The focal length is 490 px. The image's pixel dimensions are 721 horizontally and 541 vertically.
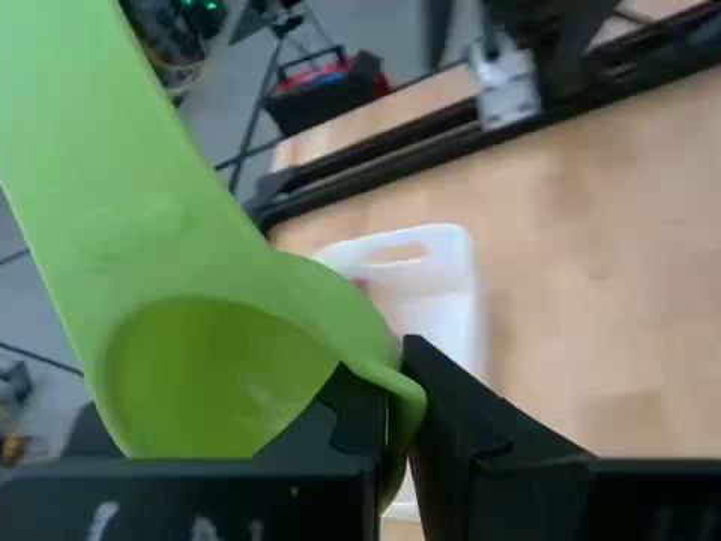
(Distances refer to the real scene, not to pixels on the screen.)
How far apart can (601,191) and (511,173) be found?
0.086 meters

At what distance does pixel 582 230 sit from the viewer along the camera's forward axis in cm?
39.0

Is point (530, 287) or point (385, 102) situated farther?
point (385, 102)

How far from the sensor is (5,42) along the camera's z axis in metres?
0.061

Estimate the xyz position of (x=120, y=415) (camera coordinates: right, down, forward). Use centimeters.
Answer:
(-4.6, 2.8, 9.2)

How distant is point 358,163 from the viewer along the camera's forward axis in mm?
573

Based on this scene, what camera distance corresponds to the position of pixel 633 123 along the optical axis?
16.89 inches

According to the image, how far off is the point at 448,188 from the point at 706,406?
0.948 ft

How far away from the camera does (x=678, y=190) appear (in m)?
0.371

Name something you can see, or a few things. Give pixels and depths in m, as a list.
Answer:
- handle [63,136]: 0.064 m

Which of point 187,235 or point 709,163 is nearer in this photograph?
point 187,235

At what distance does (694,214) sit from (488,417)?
1.211ft

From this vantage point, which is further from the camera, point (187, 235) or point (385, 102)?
point (385, 102)

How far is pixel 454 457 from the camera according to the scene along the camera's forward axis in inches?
2.62

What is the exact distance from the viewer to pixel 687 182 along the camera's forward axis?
371 millimetres

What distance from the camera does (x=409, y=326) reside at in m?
0.411

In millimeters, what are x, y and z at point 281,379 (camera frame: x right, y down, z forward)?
(-18, 25, 111)

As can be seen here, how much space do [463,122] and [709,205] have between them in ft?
0.814
